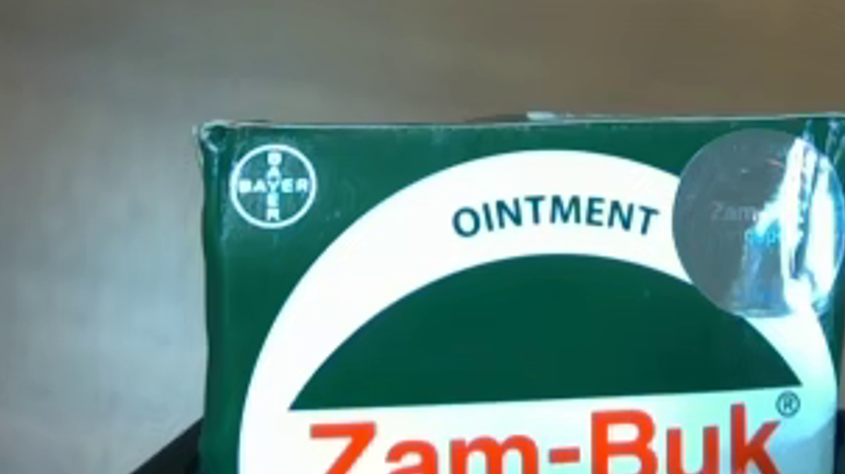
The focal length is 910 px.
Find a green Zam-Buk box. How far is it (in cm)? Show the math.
Position in the image: (525, 302)
Edge pixels: (207, 379), (837, 374)
Size in the image = sqrt((837 - 207)^2 + (379 - 374)^2) = 630 px
Real size: about 5.8 cm
Distance from the camera = focal length * real size / size in the image = 910 * 5.8 / 630 = 8.4 cm
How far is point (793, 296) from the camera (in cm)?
8.5
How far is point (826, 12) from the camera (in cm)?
30.8
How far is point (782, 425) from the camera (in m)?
0.084
